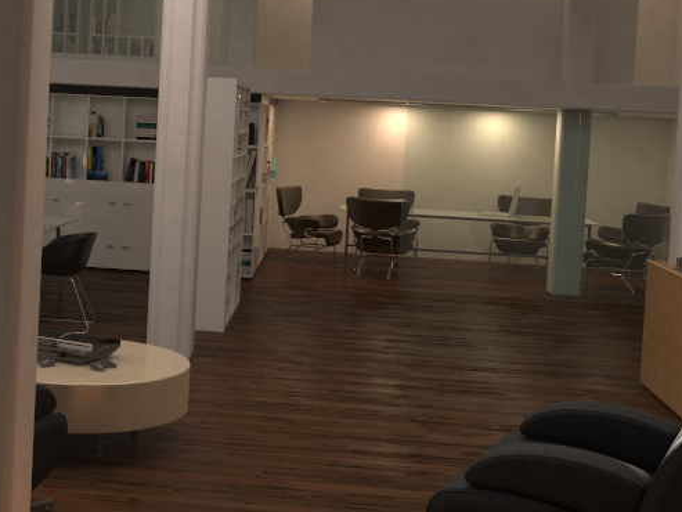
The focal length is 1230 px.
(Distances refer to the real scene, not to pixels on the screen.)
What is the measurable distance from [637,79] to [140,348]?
14.5 meters

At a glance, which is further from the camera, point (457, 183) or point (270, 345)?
point (457, 183)

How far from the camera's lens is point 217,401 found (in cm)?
998

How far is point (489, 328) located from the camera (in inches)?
574

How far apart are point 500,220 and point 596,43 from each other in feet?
10.1

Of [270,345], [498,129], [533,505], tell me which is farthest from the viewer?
[498,129]

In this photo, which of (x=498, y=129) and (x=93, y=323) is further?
(x=498, y=129)

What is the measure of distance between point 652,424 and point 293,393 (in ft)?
13.6

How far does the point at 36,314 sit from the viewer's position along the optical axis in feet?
17.5

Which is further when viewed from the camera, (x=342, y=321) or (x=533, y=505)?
(x=342, y=321)

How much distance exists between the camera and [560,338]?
46.8 feet

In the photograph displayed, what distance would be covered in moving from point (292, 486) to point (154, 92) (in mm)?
10545

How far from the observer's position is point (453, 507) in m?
6.08

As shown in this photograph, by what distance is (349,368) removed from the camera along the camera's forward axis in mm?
11695

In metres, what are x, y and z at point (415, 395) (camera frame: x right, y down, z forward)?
(0.63, 1.19, 10.79)

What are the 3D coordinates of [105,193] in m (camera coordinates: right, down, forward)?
(-3.34, -0.89, 17.20)

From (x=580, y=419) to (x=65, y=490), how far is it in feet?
9.98

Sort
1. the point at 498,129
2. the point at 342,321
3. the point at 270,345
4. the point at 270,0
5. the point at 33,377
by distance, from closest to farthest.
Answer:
the point at 33,377 < the point at 270,345 < the point at 342,321 < the point at 498,129 < the point at 270,0

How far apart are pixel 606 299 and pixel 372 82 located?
14.3 feet

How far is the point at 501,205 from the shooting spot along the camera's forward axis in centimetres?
1721

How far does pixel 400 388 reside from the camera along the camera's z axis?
11.0 metres

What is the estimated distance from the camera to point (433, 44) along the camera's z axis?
709 inches

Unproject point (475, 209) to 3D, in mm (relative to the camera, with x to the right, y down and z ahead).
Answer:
(1830, -649, 17219)
